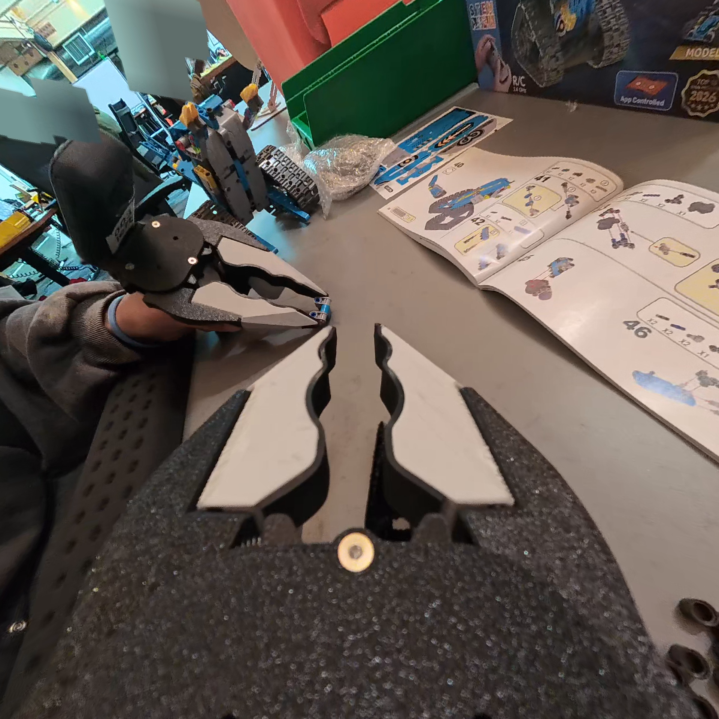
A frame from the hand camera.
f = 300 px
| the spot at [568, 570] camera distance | 52 mm |
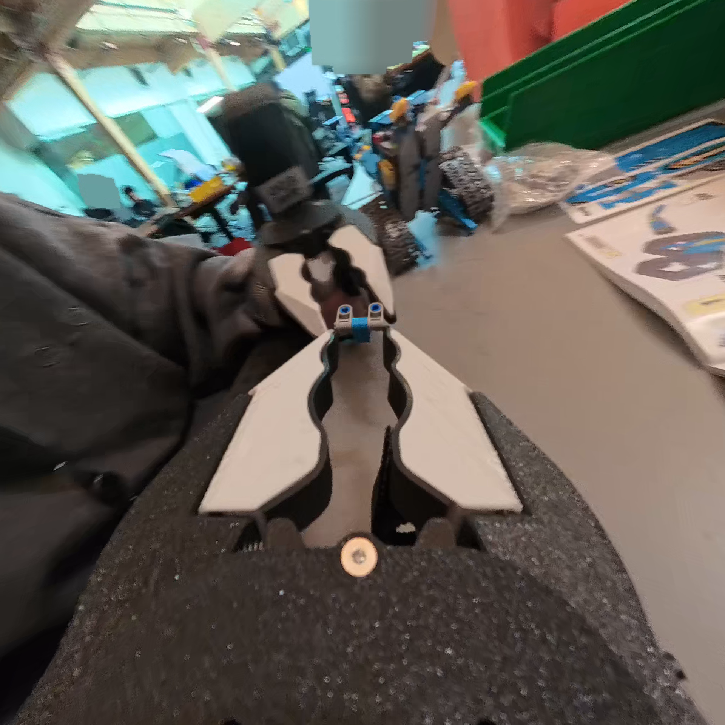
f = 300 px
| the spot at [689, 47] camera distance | 323 mm |
